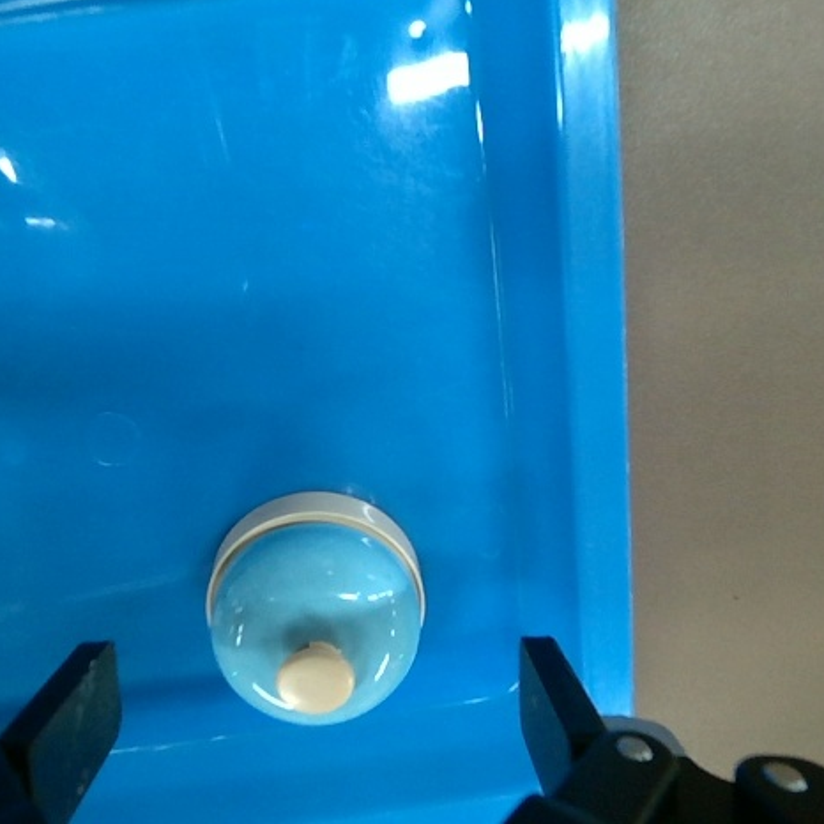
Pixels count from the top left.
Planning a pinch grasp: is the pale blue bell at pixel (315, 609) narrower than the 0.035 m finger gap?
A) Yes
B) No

B)

